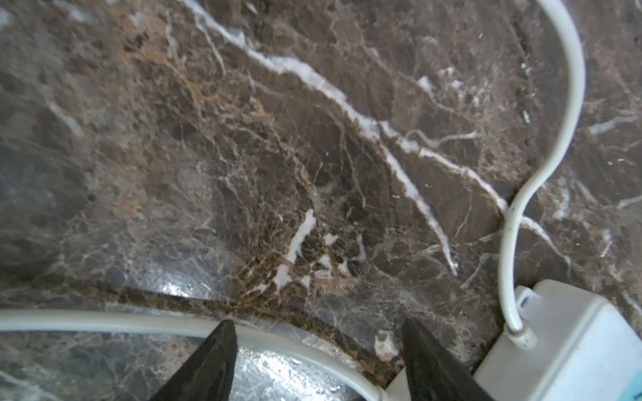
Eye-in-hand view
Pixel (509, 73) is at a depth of 138 millimeters.
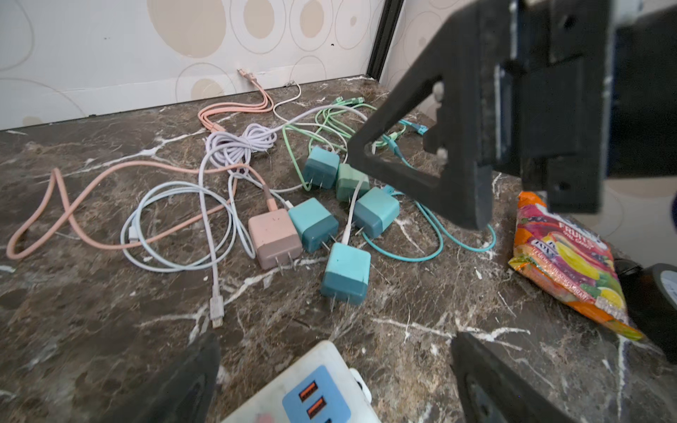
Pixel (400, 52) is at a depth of 590 millimeters.
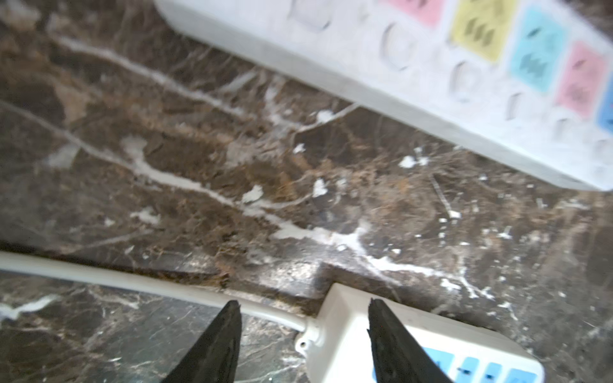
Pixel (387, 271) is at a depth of 150 millimeters.
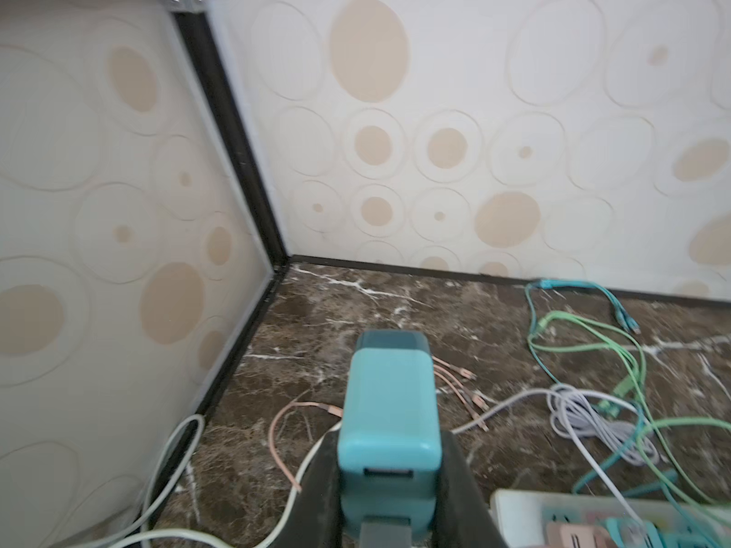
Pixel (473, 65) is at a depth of 373 millimeters.
